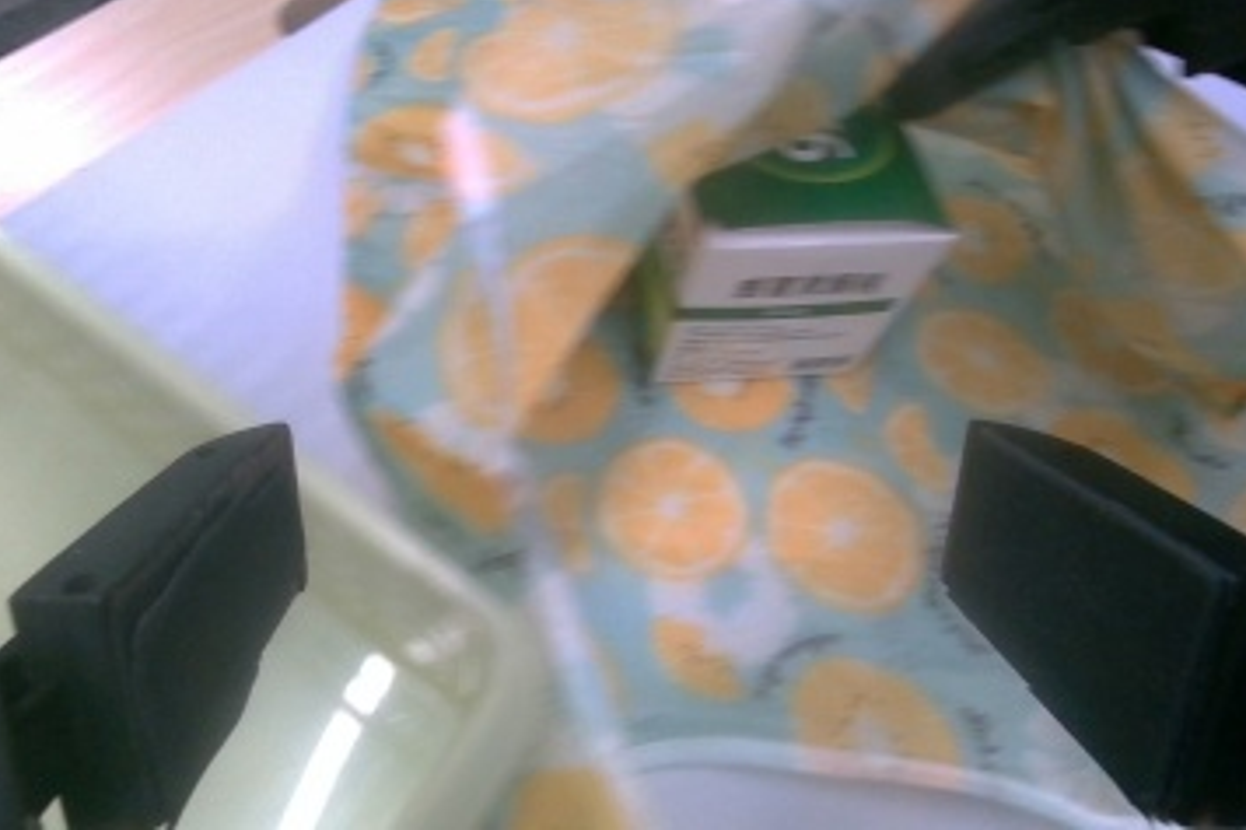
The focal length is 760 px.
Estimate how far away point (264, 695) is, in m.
0.205
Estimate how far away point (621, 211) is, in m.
0.151
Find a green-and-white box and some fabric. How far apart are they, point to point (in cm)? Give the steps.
Green-and-white box: pixel (803, 243), depth ≈ 20.7 cm
Fabric: pixel (701, 520), depth ≈ 24.2 cm
Gap across the image ≈ 8.3 cm
Depth gap = 24.2 - 20.7 = 3.5 cm
Total distance = √(gap across the image² + depth gap²) = √(8.3² + 3.5²) = 9.0 cm
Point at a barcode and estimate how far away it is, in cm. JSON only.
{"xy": [841, 281], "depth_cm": 22.3}
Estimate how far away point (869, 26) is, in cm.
17.6
